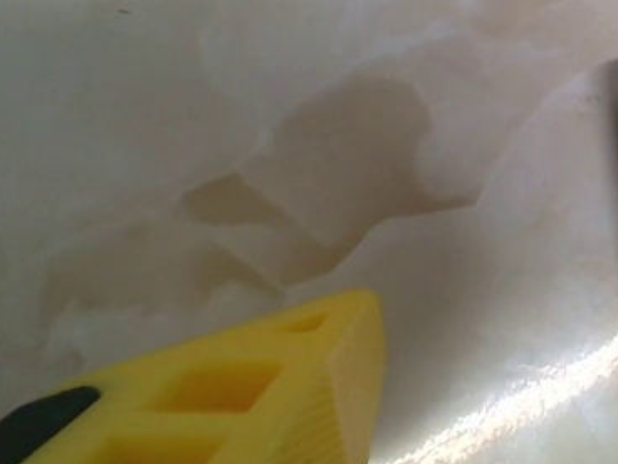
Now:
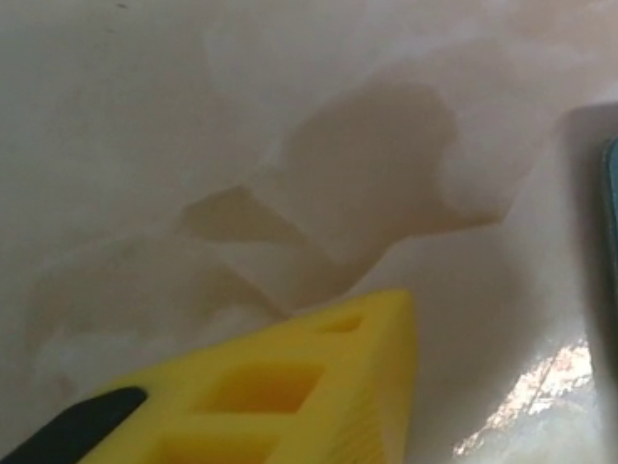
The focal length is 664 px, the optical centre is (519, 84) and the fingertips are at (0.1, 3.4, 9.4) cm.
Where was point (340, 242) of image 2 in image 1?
[325, 224]
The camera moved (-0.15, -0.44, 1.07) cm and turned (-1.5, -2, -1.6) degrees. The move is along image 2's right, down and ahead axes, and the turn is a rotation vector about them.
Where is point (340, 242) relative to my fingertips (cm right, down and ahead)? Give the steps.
In image 1: (325, 224)
Lens distortion: small
Corrected for the turn = (325, 224) rotated by (1.5, 2, 1.6) degrees = (347, 200)
Disparity in y = 200 - 242 = -42 px
Pixels from centre = 200 - 84 = 116 px
Depth = (focal length * move down - pixels from centre * move ahead) / disparity = (664 * (-0.44) - 116 * 1.07) / (-42) = (-292.16 - 124.12) / (-42) = -416.28 / (-42) = 9.9 cm
Right of the camera = (x - centre x) * depth / focal length = (340 - 519) * 9.9 / 664 = -2.7 cm
Down from the camera = (y - centre y) * depth / focal length = (242 - 84) * 9.9 / 664 = 2.4 cm
From the fingertips = (right, down, depth) - fingertips = (-2.7, 2.4, 9.9) - (0.1, 3.4, 9.4) = (-2.8, -1.0, 0.5) cm
Would the fingertips close on that exact spot? maybe
